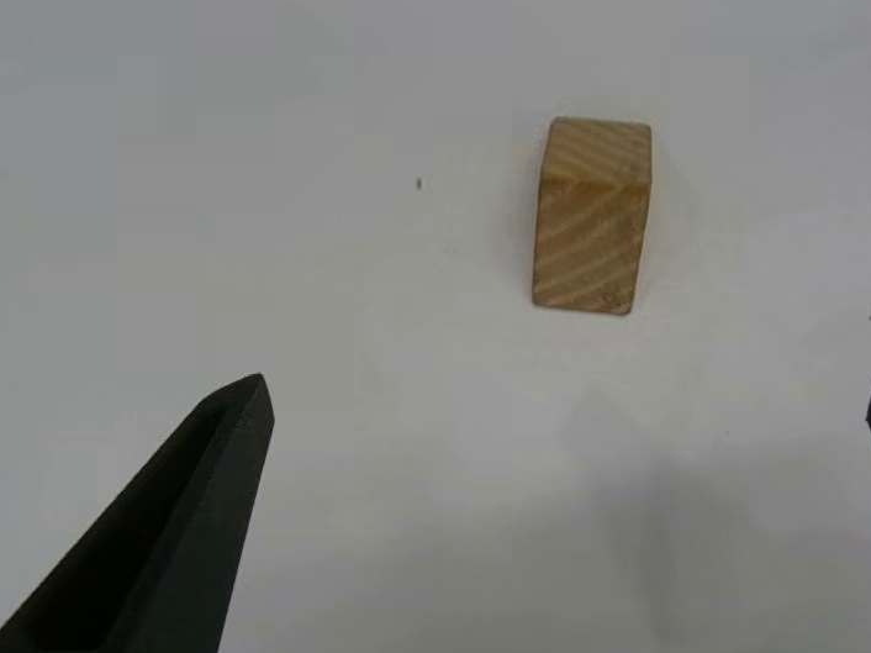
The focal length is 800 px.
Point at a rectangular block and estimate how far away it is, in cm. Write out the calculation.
Pixel: (596, 151)
Endpoints: (581, 310), (601, 120)
Apparent span = sqrt((601 - 581)^2 + (310 - 120)^2) = 191 px
Real span: about 4.6 cm
Distance = focal length * real span / apparent span = 800 * 4.6 / 191 = 19.3 cm
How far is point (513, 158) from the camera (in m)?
0.200
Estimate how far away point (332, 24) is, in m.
0.204
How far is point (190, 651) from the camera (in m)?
0.088
